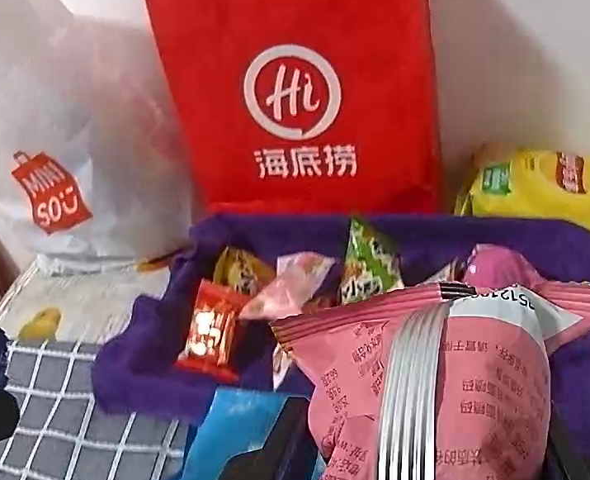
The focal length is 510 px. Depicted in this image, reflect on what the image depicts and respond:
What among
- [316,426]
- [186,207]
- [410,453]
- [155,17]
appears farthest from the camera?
[186,207]

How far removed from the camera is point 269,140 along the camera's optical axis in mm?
444

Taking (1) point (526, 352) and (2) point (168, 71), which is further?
(2) point (168, 71)

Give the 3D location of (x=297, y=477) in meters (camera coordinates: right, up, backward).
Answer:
(-0.001, -0.044, -0.087)

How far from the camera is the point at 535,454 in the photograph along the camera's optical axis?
75mm

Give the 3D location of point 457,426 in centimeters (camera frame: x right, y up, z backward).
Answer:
(2.4, -2.8, -7.0)

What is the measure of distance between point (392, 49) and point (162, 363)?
0.958 feet

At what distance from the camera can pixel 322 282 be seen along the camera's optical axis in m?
0.381

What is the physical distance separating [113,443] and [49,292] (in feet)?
0.835

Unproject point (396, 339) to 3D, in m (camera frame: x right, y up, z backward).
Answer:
(0.017, -0.017, -0.085)

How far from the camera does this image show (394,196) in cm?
43.4

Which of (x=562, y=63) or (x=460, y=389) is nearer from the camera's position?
(x=460, y=389)

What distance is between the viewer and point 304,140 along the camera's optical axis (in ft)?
1.419

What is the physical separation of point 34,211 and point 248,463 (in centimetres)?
51.1

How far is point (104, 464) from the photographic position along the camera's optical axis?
1.103 feet

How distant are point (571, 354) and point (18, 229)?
0.568 m

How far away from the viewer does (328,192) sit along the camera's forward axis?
17.89 inches

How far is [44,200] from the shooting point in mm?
500

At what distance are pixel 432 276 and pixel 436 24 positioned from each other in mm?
242

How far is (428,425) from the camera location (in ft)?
0.233

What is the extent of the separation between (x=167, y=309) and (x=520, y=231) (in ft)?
0.985

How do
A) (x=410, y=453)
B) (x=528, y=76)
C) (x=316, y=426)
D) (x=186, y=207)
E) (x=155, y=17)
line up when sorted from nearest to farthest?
1. (x=410, y=453)
2. (x=316, y=426)
3. (x=155, y=17)
4. (x=528, y=76)
5. (x=186, y=207)

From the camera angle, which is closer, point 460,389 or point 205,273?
point 460,389
